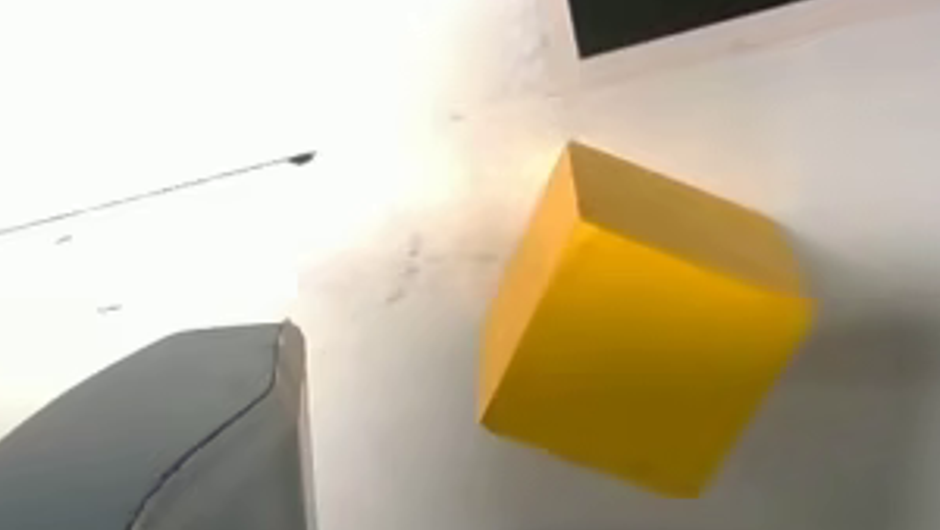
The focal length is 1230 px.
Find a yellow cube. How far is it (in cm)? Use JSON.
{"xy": [650, 315], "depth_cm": 19.1}
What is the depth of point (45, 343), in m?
0.257
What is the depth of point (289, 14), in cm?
21.5
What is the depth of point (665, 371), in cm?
19.6
